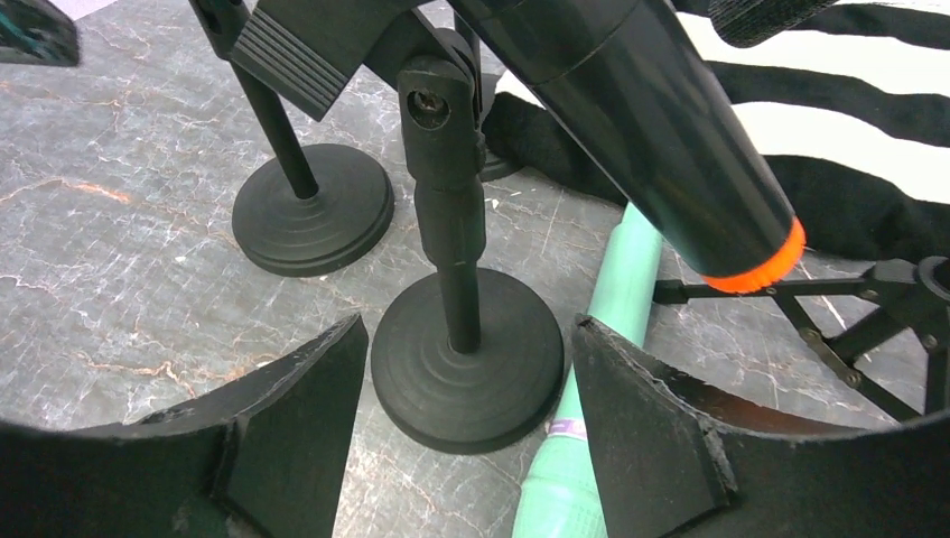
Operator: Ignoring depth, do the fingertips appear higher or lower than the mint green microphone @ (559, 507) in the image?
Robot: higher
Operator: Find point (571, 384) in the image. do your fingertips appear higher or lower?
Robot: higher
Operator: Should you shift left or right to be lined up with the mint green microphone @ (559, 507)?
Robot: right
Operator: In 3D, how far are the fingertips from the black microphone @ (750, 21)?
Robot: around 21.6 cm
